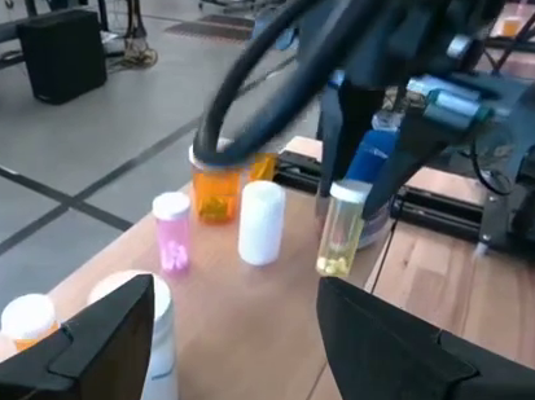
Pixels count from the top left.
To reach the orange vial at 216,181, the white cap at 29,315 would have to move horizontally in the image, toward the right.
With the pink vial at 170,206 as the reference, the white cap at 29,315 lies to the left in the picture.
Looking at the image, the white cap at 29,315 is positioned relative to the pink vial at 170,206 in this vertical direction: down.
